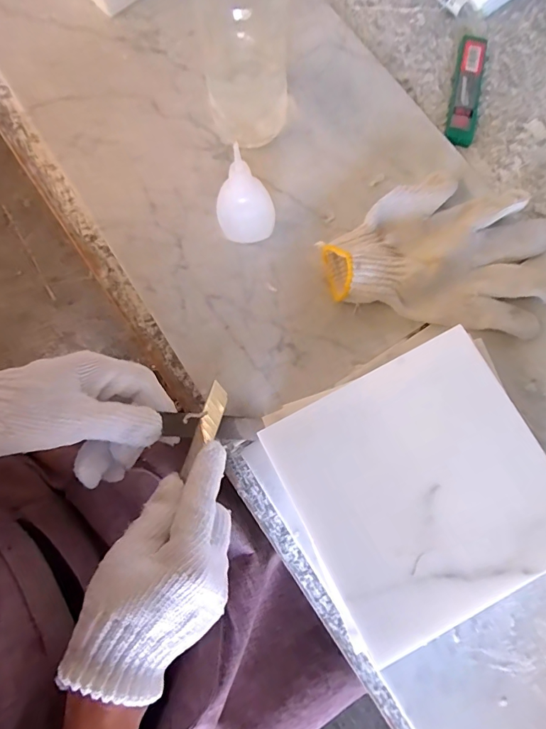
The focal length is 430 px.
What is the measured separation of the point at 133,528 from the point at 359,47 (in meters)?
0.465

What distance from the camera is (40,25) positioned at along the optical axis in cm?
42.9

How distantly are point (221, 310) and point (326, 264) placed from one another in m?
0.094

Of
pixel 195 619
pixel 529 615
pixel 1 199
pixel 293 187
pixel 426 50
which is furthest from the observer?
pixel 1 199

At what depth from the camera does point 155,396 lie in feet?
1.012

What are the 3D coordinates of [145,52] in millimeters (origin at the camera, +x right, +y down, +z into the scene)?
(-120, -294, 416)

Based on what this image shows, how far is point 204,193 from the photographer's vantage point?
0.379 m

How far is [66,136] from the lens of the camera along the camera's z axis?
0.397 metres

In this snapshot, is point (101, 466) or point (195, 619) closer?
point (195, 619)

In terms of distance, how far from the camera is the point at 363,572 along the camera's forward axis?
251 mm

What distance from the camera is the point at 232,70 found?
34.2 cm

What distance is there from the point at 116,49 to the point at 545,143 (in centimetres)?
41.1

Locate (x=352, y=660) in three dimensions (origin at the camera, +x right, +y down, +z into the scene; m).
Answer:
(0.059, 0.218, 0.304)

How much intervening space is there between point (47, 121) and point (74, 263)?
3.127 ft

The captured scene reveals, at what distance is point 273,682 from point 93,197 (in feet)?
1.526

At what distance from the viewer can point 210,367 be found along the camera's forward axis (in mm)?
340

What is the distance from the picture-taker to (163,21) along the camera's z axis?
1.385 ft

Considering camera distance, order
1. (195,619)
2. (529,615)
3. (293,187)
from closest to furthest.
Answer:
(195,619) → (529,615) → (293,187)

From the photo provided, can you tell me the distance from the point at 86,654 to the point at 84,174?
0.373 metres

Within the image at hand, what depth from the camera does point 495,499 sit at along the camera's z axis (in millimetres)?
256

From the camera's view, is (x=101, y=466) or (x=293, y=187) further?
(x=293, y=187)

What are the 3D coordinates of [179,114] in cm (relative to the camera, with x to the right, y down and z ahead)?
(-8.6, -23.0, 40.4)

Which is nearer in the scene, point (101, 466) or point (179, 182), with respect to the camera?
point (101, 466)
